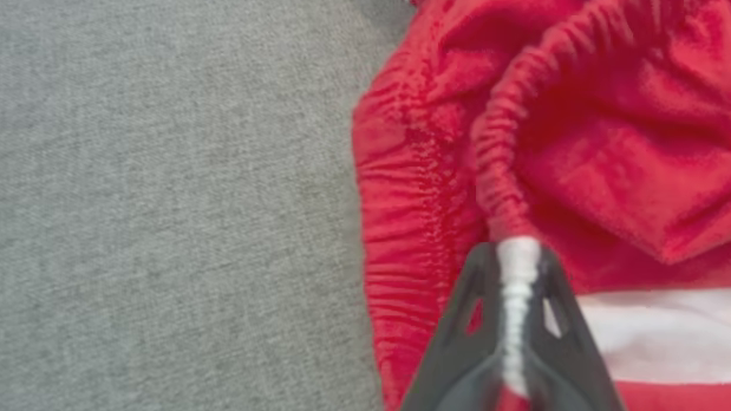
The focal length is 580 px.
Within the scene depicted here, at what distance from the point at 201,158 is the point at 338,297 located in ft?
0.172

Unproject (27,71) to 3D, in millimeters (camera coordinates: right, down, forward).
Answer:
(-89, -36, 177)

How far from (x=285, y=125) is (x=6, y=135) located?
2.68 inches

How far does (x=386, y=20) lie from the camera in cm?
18.1

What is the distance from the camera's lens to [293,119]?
16.1cm

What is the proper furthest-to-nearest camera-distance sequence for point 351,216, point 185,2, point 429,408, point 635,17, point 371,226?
point 185,2 → point 351,216 → point 371,226 → point 635,17 → point 429,408

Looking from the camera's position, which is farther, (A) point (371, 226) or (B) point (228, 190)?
(B) point (228, 190)

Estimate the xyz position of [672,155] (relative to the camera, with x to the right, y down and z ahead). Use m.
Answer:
(0.060, -0.010, 0.104)

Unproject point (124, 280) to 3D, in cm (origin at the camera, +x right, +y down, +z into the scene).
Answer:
(-5.2, 1.7, 13.9)

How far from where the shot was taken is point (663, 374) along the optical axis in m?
0.113

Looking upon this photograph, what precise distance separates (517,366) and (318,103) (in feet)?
0.347

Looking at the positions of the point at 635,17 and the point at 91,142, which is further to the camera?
the point at 91,142

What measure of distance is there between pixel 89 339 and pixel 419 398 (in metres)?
0.088

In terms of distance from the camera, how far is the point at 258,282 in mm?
136

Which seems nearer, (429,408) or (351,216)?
(429,408)

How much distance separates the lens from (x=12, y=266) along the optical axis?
143 millimetres

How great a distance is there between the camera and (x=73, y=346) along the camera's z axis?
13.2cm

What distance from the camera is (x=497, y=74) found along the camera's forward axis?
0.382ft

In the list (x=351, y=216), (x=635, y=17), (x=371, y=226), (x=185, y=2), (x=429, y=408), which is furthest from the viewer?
(x=185, y=2)

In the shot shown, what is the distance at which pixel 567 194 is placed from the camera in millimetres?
108

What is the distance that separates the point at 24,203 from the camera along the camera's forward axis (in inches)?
6.00

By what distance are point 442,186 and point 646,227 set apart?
0.136 feet

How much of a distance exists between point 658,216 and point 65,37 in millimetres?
169
